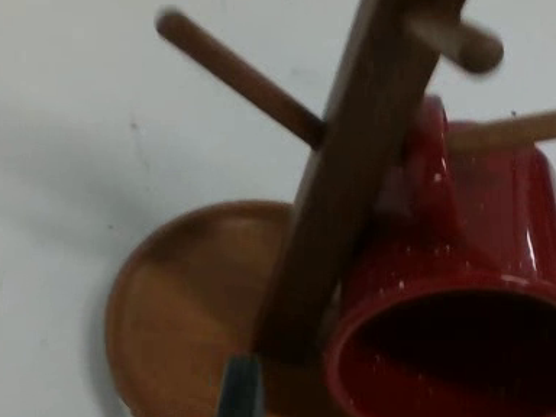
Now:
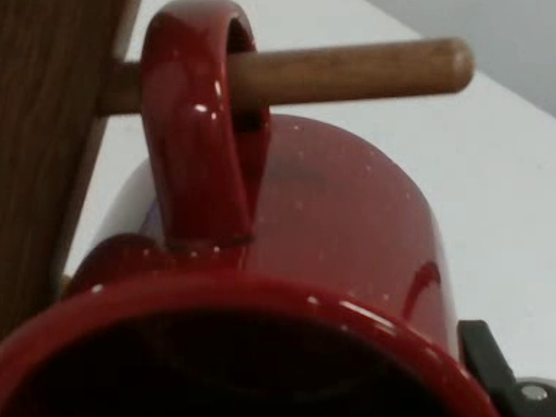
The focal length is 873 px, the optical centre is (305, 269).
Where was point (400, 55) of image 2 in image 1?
[553, 122]
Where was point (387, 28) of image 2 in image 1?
out of view
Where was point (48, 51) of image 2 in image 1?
[369, 151]
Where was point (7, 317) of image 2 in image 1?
[332, 270]
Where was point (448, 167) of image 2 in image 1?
[539, 44]
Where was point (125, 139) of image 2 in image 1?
[295, 81]
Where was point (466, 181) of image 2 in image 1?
out of view
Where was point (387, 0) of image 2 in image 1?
out of view
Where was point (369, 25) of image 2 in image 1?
out of view
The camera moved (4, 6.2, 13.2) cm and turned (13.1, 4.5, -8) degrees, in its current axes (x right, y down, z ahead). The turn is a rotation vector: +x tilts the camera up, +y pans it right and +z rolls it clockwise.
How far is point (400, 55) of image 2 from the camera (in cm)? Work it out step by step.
Same point in image 1: (553, 122)
Lens distortion: small
Without the rotation = (553, 122) rotated by (-13.1, -4.5, 8) degrees = (482, 354)
Disparity in y = 354 - 55 = 299 px
Pixels from centre = 354 - 269 = 85 px
Depth = (focal length × move down - pixels from centre × move ahead) / disparity = (873 × 6.2 - 85 × 13.2) / 299 = (5412.6 - 1122) / 299 = 4290.6 / 299 = 14.3 cm
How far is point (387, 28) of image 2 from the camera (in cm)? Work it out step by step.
Same point in image 1: out of view, so can't triangulate
Depth by eye ≈ 56.3 cm
